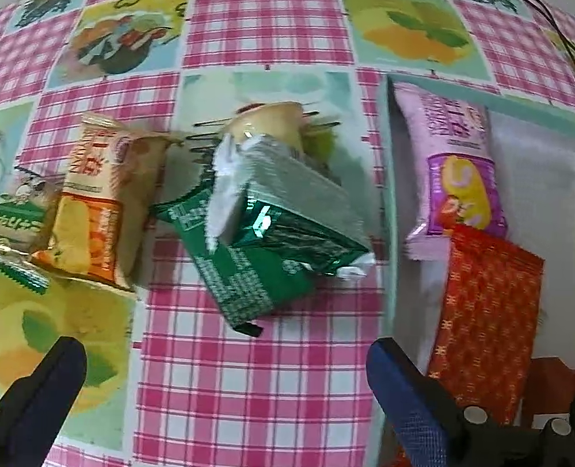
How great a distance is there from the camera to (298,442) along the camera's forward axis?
0.474 feet

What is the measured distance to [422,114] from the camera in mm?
172

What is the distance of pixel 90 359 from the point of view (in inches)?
6.05

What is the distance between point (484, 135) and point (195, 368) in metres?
0.188

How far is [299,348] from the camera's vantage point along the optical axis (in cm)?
16.1

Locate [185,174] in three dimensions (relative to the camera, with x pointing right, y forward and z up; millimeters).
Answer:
(-58, 193, 34)

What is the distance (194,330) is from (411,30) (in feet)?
0.879

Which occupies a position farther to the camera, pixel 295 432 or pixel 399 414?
pixel 295 432

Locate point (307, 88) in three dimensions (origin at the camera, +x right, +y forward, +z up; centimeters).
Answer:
(1.6, 21.7, 9.3)

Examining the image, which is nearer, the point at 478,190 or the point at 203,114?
the point at 478,190

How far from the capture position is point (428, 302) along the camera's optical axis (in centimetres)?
16.7

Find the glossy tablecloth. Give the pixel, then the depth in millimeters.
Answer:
(248,388), 153 millimeters

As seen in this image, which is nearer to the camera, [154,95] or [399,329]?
[399,329]

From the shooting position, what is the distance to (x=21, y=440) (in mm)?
51

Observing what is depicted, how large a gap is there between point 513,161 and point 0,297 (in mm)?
342

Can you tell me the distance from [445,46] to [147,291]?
0.277m

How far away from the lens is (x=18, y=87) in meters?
0.223

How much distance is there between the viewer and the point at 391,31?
0.777 ft
